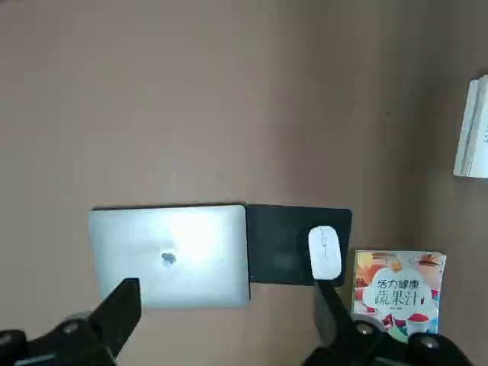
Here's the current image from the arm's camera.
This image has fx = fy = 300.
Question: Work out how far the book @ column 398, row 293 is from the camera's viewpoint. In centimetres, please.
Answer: About 58.9cm.

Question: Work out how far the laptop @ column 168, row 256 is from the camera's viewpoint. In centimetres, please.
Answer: About 57.9cm.

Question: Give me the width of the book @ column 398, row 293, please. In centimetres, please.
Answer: About 17.7cm.

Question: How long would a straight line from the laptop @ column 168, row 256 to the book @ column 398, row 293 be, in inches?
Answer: About 18.3in.

